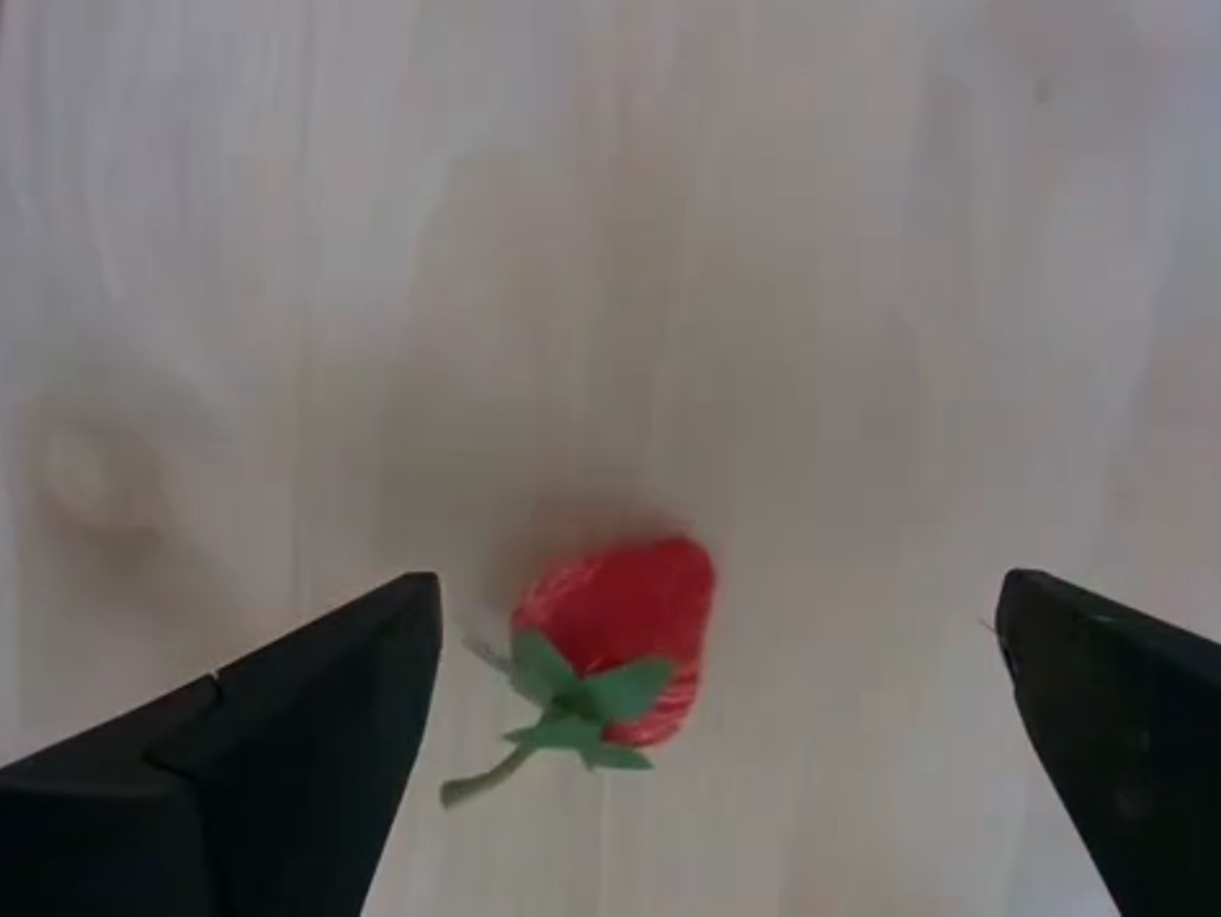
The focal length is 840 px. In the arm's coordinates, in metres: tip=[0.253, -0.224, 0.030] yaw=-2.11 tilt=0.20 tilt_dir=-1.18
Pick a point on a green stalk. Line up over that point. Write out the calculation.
Green stalk: pixel (542, 671)
Where the gripper would land: (664, 548)
Offset right in the picture ≈ -0.021 m
Offset up in the picture ≈ -0.016 m
Picture right, in the arm's axes = (cos(yaw), sin(yaw)) = (cos(-2.11), sin(-2.11)) = (-0.513, -0.858)
Picture up, in the arm's axes = (-sin(yaw), cos(yaw)) = (0.858, -0.513)
Move = offset right × picture right + offset up × picture up = -0.021 × (-0.513, -0.858) + (-0.016) × (0.858, -0.513) = (-0.003, 0.026) m
New position = tip + move = (0.253, -0.224) + (-0.003, 0.026) = (0.250, -0.198) m
Length of the move = √((-0.003)² + 0.026²) = 0.026 m
Lined up already (within 0.02 m)? 0.026 ≥ 0.02, so no
